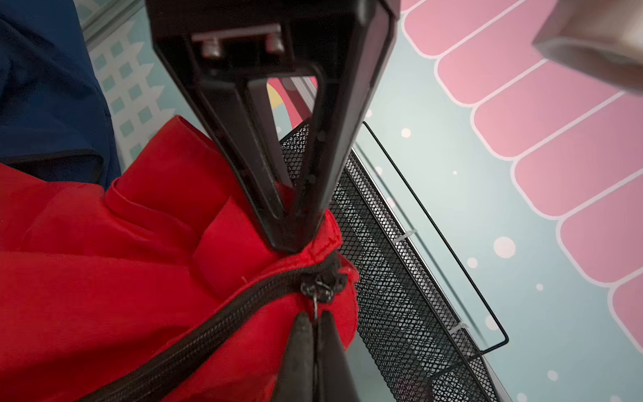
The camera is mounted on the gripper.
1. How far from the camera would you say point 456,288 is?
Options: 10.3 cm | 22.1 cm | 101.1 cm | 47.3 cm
47.3 cm
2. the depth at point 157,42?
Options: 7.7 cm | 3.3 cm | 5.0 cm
7.7 cm
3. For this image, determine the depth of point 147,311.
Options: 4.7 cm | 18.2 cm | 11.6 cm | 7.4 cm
11.6 cm
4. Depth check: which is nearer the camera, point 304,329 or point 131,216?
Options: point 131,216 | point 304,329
point 304,329
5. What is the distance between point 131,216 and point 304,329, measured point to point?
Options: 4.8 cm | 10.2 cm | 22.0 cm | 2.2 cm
10.2 cm
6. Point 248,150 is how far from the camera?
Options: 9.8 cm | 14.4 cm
9.8 cm
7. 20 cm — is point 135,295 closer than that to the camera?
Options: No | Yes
Yes
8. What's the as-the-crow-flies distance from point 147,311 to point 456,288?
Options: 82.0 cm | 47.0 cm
47.0 cm
